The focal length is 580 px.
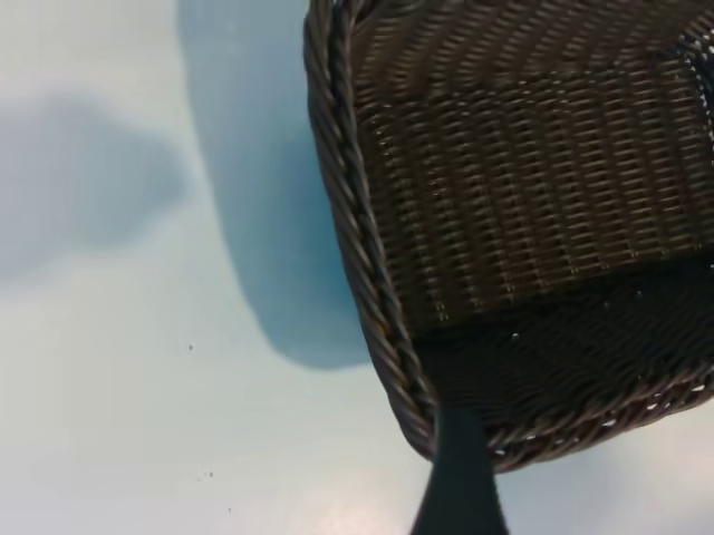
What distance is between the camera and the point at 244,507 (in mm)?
307

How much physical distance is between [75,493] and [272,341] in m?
0.119

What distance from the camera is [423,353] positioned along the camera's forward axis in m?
0.339

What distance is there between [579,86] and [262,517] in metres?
0.336

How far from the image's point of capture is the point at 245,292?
1.053 feet

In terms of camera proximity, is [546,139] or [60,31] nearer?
[60,31]

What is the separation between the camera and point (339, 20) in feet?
0.755

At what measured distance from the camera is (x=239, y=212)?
32.5 cm

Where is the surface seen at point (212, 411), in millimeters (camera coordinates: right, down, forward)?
(-81, 85, 308)

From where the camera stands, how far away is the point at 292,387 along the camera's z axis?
323 millimetres

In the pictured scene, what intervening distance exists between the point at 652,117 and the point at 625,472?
0.245m

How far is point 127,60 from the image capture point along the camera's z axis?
314 millimetres

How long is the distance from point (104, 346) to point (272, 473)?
0.111 metres

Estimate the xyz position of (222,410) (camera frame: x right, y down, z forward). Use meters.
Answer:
(-0.076, 0.085, 0.310)

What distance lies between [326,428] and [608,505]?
201 mm

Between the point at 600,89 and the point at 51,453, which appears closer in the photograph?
the point at 51,453

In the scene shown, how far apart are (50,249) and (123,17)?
0.131 m

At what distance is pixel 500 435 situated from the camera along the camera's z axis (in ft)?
0.790

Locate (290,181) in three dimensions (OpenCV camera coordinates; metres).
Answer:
(-0.043, -0.042, 0.336)

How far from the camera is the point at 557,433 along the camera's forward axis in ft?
0.815
